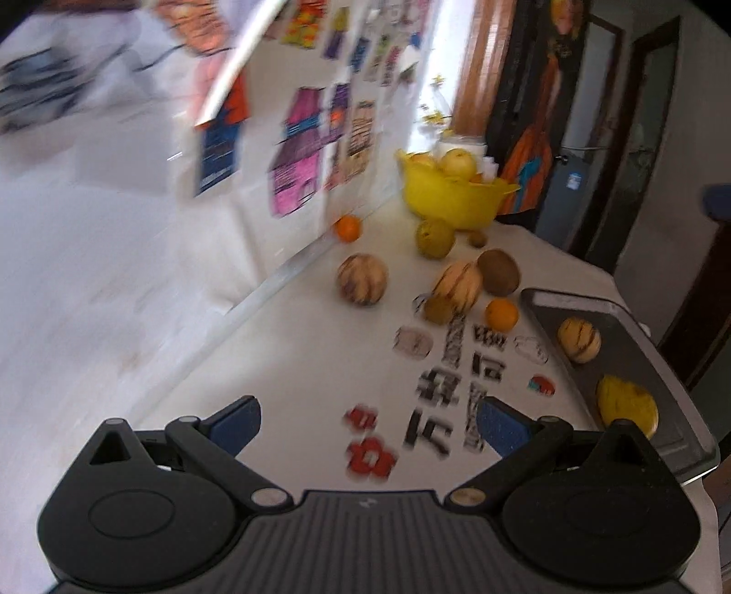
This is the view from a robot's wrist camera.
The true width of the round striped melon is 1.8 inches.
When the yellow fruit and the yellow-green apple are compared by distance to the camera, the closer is the yellow fruit.
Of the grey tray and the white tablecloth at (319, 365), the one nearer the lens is the white tablecloth.
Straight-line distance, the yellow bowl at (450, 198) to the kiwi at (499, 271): 6.8 inches.
